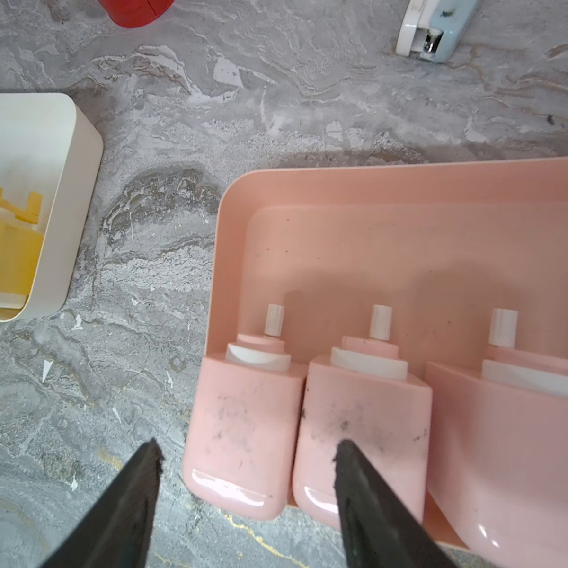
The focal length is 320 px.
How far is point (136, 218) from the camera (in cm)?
28.2
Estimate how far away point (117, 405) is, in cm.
26.0
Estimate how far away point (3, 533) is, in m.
0.274
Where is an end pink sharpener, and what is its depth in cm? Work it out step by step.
Position in the image: (244, 424)
Edges: (194, 402), (299, 416)
Apparent size = √((299 - 194)² + (416 - 402)²) = 106 px
Actual size ≈ 5.2 cm
Depth = focal length × actual size / apparent size = 320 × 5.2 / 106 = 15.7 cm
